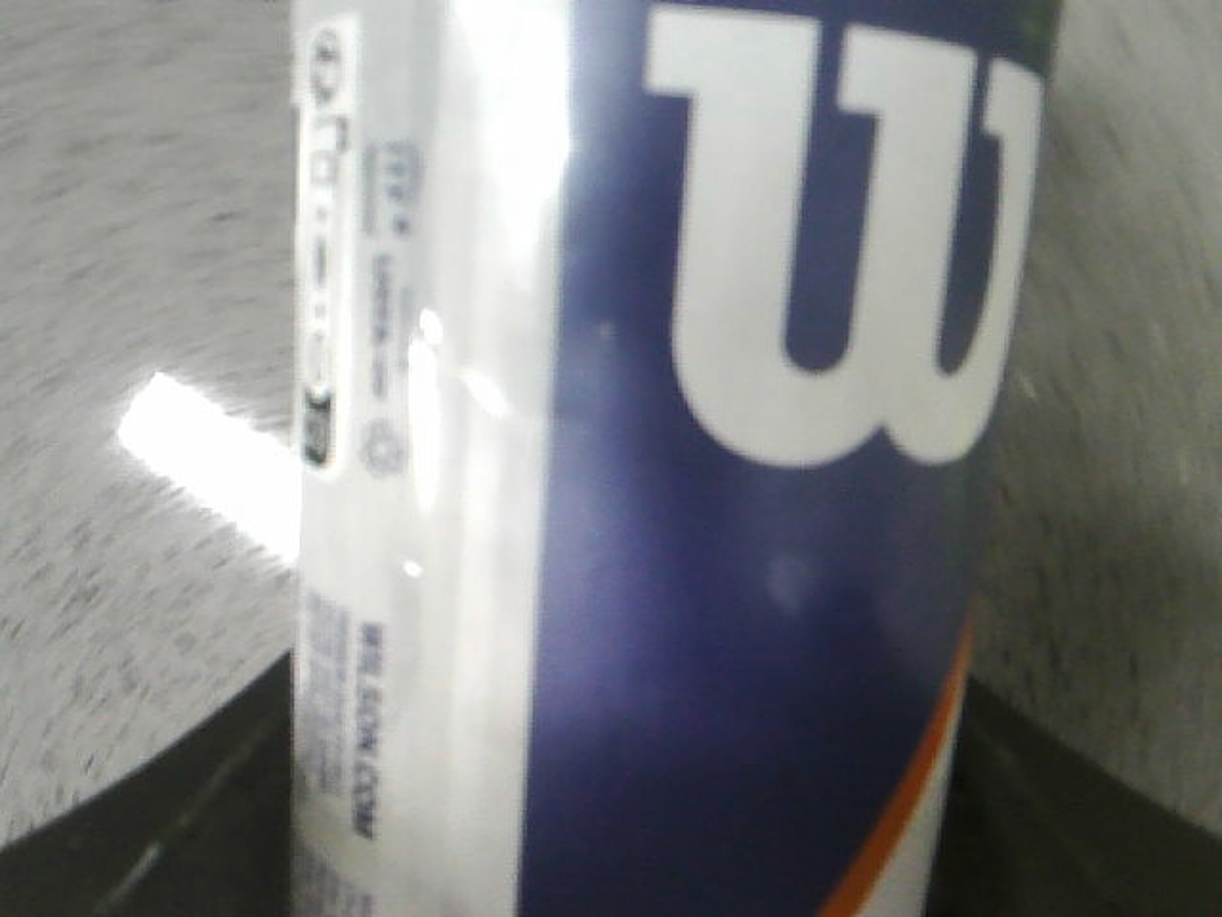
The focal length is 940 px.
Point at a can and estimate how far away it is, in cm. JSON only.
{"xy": [659, 272], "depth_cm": 6.5}
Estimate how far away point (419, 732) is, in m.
0.07
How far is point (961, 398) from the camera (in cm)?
7.6
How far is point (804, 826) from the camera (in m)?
0.07
